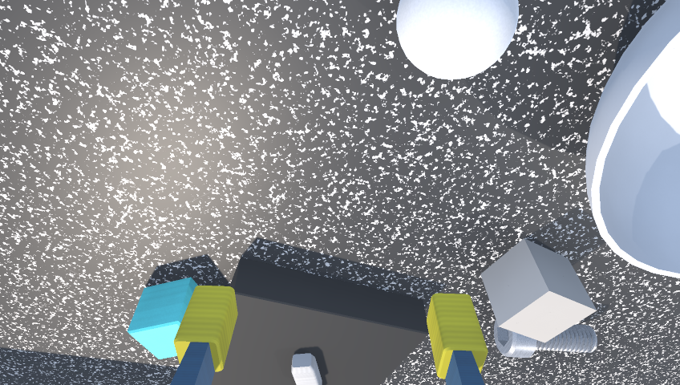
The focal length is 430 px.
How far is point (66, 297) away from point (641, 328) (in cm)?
42.5

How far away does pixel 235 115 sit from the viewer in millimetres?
205

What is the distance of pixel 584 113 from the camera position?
209 millimetres

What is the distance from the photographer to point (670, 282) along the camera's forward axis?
0.299 meters

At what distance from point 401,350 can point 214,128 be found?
0.637 feet

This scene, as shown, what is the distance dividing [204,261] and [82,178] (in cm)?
8.5

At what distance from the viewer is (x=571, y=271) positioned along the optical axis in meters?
0.268

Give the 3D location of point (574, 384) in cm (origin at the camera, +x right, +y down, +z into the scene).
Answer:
(21.6, 17.7, 39.6)

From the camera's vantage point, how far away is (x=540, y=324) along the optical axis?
0.257 m

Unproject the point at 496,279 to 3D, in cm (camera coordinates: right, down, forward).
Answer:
(9.9, 5.5, 27.3)

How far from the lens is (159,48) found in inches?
7.22

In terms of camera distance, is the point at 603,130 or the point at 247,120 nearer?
the point at 603,130

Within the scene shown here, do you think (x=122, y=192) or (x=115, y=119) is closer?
(x=115, y=119)

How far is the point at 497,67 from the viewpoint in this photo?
0.632ft

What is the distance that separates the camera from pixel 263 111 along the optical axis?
0.204 metres

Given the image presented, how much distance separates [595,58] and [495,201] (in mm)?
88

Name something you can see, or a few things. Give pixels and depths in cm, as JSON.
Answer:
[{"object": "cube", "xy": [161, 316], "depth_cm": 26.2}, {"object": "bolt", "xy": [560, 342], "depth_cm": 30.3}, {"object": "block", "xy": [536, 292], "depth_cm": 24.3}, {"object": "ball", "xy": [455, 34], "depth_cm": 14.0}, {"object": "box", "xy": [317, 326], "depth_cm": 27.4}, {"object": "plug", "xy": [305, 370], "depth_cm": 28.7}]

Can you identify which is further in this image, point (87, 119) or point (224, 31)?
point (87, 119)
